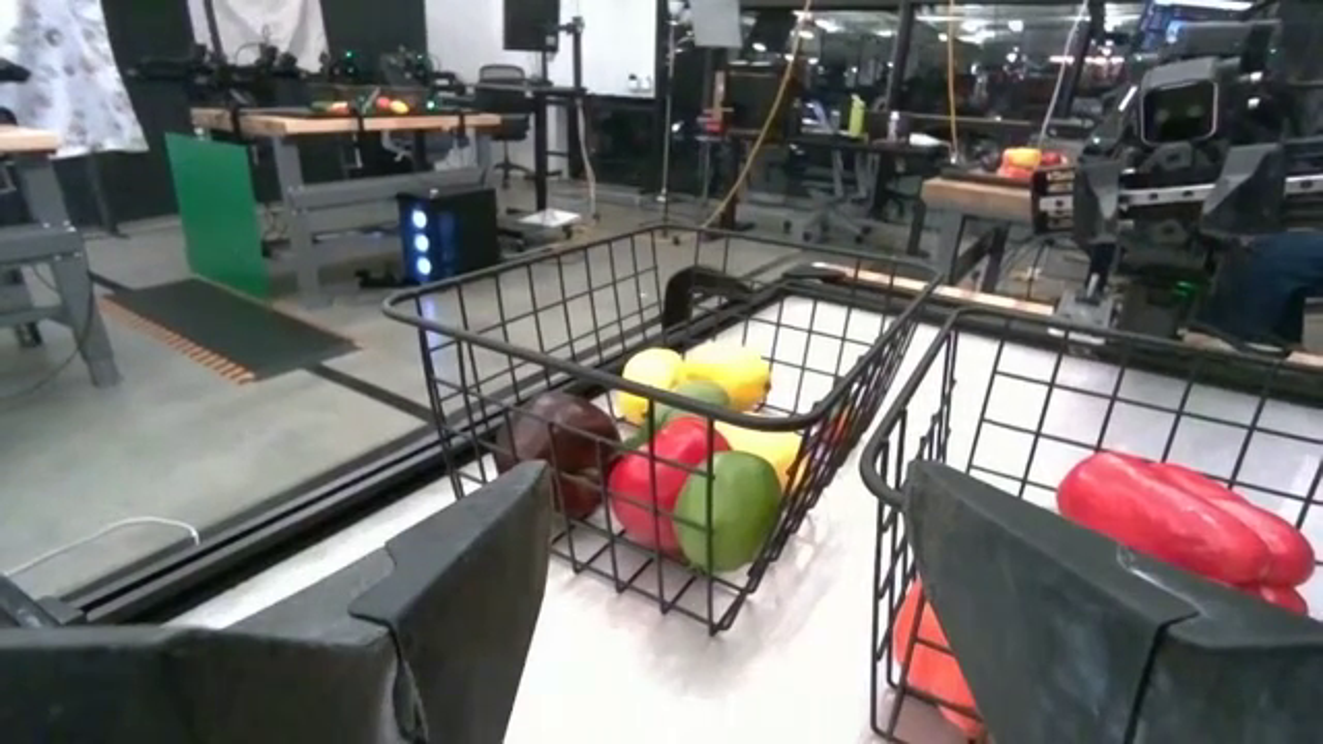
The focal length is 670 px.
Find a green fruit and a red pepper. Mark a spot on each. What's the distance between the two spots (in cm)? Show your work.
Green fruit: at (747, 484), depth ≈ 29.6 cm
Red pepper: at (631, 494), depth ≈ 32.5 cm
Offset across the image ≈ 5.4 cm
Depth offset = 32.5 - 29.6 = 2.9 cm
Straight-line distance = √(offset across the image² + depth offset²) = √(5.4² + 2.9²) = 6.1 cm
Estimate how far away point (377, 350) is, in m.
2.668
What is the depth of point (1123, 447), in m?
0.489
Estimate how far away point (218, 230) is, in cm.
312.3
